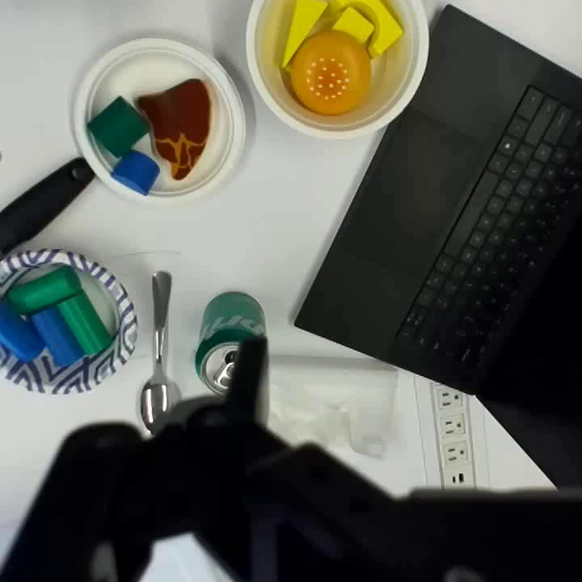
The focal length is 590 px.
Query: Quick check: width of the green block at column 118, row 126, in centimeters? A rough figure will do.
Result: 4 cm wide.
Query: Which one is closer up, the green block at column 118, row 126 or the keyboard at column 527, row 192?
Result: Looks like the green block.
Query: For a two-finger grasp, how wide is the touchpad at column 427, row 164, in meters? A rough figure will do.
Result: 0.10 m, roughly.
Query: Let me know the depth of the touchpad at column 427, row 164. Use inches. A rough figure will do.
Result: About 23 in.
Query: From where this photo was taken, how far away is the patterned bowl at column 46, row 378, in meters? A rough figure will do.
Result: Looks like 0.59 m.
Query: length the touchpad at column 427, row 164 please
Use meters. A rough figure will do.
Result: Best guess, 0.15 m.
